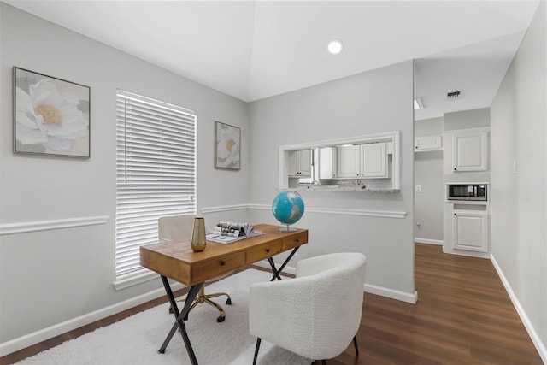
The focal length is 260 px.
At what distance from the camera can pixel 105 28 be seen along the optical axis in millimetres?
2305

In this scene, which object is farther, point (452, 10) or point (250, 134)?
point (250, 134)

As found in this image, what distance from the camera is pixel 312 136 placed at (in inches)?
136

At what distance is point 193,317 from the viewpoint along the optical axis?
2357 mm

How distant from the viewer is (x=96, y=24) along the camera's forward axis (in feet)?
7.35

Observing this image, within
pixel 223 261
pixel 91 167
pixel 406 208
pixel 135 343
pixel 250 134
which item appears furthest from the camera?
pixel 250 134

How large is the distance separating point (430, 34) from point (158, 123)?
2.97 metres

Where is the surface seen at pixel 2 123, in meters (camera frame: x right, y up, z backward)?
(-1.98, 0.43, -1.87)

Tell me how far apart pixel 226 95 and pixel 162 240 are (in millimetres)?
2323

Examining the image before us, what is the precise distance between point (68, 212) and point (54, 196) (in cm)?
17

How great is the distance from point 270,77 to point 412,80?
1.78 m

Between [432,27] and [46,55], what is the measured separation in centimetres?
338

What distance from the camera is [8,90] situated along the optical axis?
1.89 metres

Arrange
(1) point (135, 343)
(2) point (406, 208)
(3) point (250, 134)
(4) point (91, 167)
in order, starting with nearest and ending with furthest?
1. (1) point (135, 343)
2. (4) point (91, 167)
3. (2) point (406, 208)
4. (3) point (250, 134)

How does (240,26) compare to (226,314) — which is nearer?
(226,314)

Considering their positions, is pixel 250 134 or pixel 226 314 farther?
pixel 250 134

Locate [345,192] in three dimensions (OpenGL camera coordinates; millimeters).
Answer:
(902, -128, -3188)

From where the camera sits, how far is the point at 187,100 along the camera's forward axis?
10.6 ft

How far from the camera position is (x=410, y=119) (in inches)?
107

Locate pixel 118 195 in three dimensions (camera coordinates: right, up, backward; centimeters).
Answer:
(-156, -13, -257)

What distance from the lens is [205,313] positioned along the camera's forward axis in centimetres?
243

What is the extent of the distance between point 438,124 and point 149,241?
5.55 m

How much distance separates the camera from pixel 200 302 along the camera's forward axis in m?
2.45
